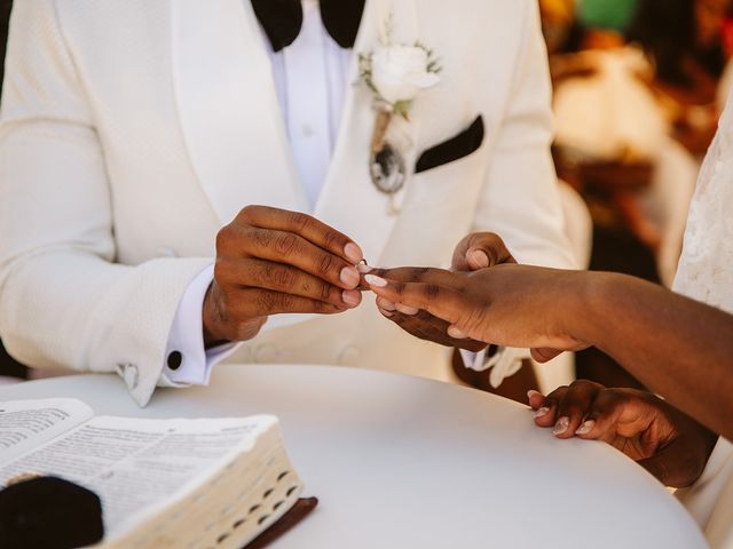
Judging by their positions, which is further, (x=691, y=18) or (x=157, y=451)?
(x=691, y=18)

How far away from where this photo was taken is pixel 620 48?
4680 millimetres

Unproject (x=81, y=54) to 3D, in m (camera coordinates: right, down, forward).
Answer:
(-0.41, -0.32, 1.35)

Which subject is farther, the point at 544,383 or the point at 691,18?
the point at 691,18

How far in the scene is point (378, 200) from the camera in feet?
4.71

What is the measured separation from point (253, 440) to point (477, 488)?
0.29 meters

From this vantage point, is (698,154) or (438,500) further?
(698,154)

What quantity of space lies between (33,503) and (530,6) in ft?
3.86

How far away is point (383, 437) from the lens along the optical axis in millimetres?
1047

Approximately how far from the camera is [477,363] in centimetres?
137

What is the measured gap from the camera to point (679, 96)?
16.4 ft

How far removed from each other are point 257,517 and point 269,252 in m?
0.34

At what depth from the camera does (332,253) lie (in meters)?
1.05

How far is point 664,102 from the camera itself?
15.6 feet

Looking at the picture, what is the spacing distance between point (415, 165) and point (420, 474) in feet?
2.13

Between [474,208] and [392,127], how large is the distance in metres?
0.26

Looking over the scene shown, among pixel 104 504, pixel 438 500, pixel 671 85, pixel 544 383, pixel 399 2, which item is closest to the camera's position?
pixel 104 504

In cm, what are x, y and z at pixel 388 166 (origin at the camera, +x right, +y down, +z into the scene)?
(3, -17, 144)

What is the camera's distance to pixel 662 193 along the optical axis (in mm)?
4176

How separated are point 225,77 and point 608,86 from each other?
130 inches

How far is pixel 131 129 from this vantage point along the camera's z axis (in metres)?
1.37

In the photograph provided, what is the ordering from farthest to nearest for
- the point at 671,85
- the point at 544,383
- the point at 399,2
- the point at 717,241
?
1. the point at 671,85
2. the point at 544,383
3. the point at 399,2
4. the point at 717,241

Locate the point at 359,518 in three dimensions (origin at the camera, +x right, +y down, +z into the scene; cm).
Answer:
(-1, 23, 87)
